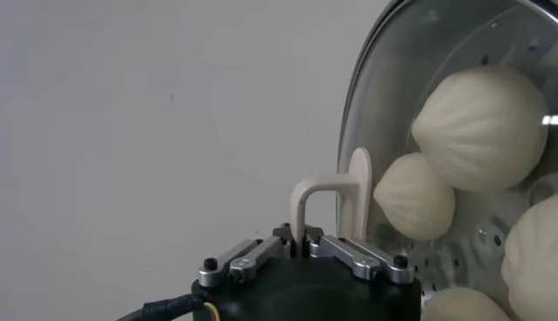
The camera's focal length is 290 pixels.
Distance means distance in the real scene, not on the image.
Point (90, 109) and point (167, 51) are fifteen centimetres apart.
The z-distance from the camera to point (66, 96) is forty-five centimetres.
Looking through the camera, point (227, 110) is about forty-six centimetres away.
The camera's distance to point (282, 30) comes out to forty-six centimetres.
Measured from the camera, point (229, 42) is forty-five centimetres away.
